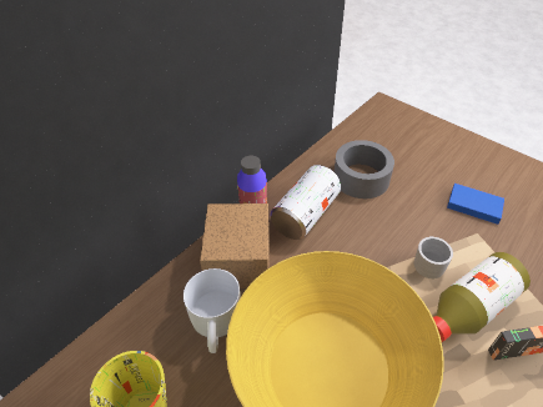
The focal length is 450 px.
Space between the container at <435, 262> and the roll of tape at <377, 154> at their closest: 13 centimeters
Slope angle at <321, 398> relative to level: 0 deg
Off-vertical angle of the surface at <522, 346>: 1 deg
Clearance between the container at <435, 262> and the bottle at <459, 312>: 3 centimeters
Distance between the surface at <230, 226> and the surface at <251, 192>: 8 centimeters
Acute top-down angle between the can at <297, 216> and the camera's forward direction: 35 deg
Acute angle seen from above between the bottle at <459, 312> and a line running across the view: 34 deg
